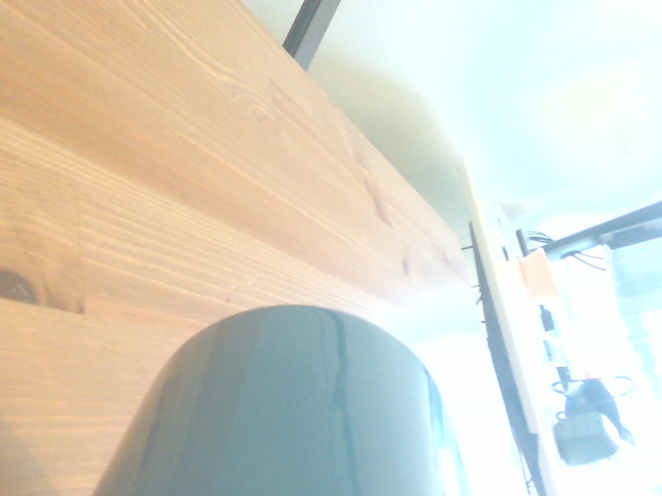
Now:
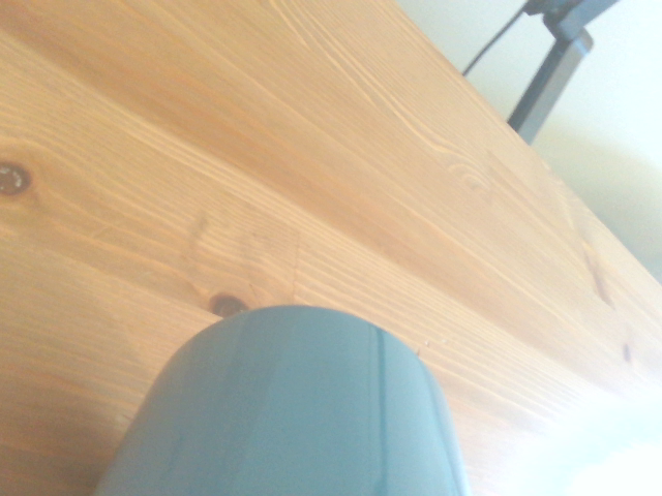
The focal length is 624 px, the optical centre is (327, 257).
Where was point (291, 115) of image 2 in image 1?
[46, 39]
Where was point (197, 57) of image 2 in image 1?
out of view
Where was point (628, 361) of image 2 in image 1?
[407, 274]
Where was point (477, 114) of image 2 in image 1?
[254, 39]
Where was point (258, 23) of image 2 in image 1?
out of view
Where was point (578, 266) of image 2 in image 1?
[360, 191]
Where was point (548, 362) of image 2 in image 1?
[345, 286]
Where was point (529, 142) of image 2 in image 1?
[305, 69]
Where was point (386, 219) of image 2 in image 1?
[176, 159]
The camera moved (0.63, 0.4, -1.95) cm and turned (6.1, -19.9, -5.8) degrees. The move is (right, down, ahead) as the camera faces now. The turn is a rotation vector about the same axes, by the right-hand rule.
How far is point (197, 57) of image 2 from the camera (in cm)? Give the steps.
Match in image 1: out of view, so can't triangulate
Estimated depth ≈ 23.2 cm
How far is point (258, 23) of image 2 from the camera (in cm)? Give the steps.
Match in image 1: out of view, so can't triangulate
Estimated depth ≈ 26.4 cm
